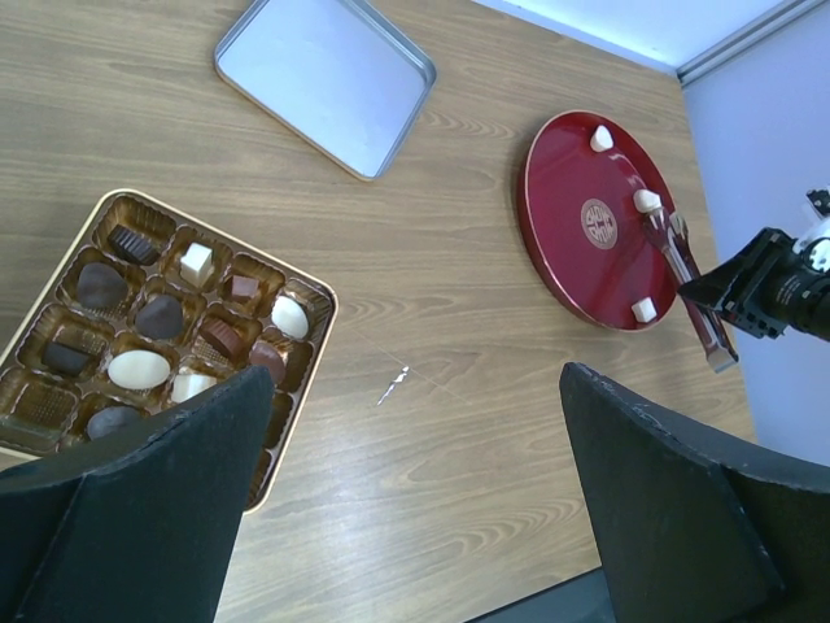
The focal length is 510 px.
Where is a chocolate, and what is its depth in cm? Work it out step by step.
Location: (101, 288)
Opposite edges: (102, 264), (102, 308)
Apparent span = 308 - 264 = 44 px
Physical span ≈ 3.1 cm
Depth = focal length × physical span / apparent span = 510 × 3.1 / 44 = 35.9 cm
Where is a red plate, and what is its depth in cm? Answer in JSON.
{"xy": [580, 221], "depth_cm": 66.1}
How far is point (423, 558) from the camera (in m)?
0.466
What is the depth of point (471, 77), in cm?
61.8
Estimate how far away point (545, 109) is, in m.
0.677
